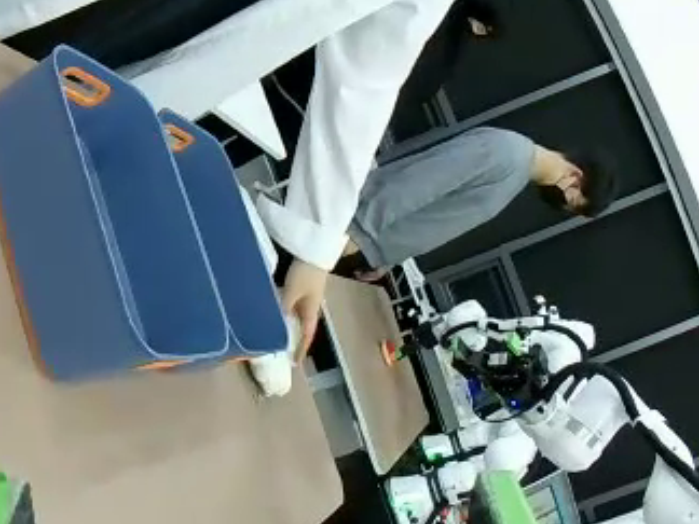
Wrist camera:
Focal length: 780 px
The camera's distance to point (637,147) comes out to 4.82 meters.
Point (387,406) lies at roughly 2.56 meters from the camera.
The depth at point (76,361) is 0.57 meters.
The depth of point (329,406) is 2.23 meters.
